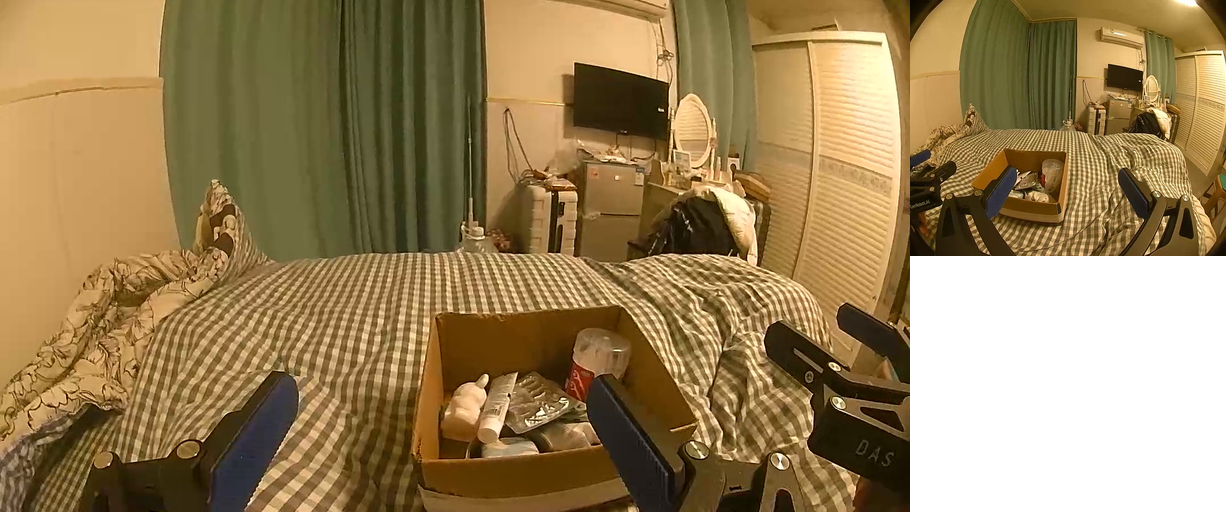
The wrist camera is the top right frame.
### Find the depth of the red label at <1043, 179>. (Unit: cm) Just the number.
31.7

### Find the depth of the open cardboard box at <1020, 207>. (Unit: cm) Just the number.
19.8

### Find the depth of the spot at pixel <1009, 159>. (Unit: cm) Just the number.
37.9

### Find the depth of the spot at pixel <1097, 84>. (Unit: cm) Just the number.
210.1

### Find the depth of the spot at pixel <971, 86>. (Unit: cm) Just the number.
80.3

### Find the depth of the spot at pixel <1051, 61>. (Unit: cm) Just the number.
205.8

